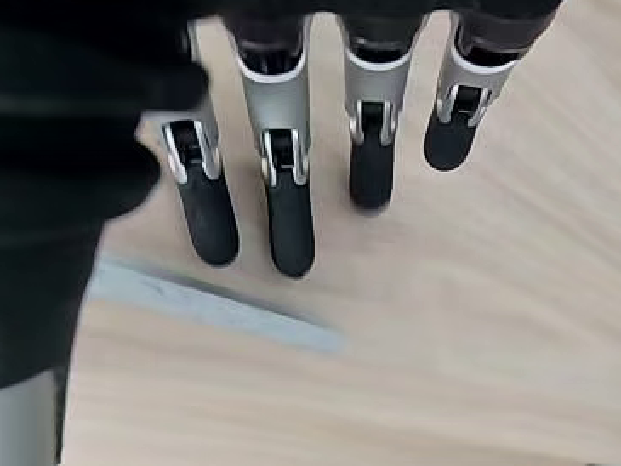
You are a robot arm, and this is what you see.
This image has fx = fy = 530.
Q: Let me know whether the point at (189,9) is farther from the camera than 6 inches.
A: No.
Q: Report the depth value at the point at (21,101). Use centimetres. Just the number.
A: 4.8
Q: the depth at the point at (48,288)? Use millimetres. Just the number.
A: 57
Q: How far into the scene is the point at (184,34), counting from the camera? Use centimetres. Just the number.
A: 6.9
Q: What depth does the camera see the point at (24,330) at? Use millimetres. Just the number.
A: 56
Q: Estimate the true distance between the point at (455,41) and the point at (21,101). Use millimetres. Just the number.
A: 119
